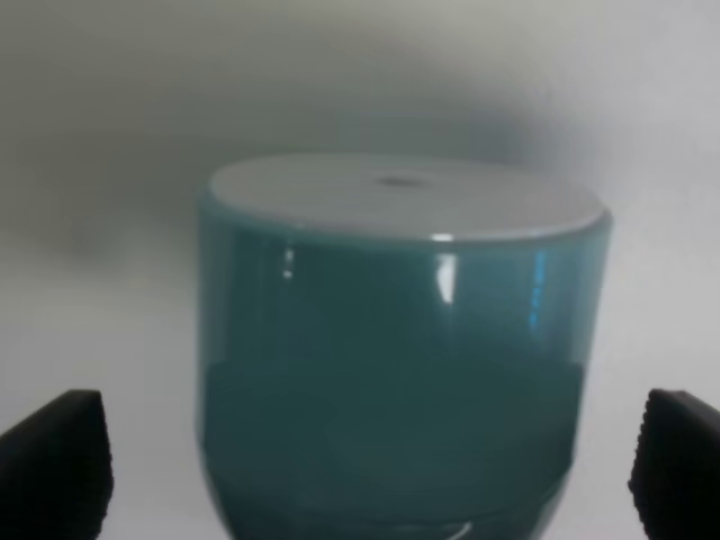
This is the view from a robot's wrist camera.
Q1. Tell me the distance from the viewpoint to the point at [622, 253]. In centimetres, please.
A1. Roughly 15.7 centimetres.

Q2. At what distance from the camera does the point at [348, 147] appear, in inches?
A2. The point at [348, 147] sits about 6.1 inches away.

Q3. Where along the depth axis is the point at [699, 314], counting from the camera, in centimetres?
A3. Roughly 16.1 centimetres.

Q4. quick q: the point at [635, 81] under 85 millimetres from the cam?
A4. No.

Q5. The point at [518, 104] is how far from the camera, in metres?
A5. Depth: 0.148 metres.

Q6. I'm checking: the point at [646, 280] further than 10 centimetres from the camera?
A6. Yes.

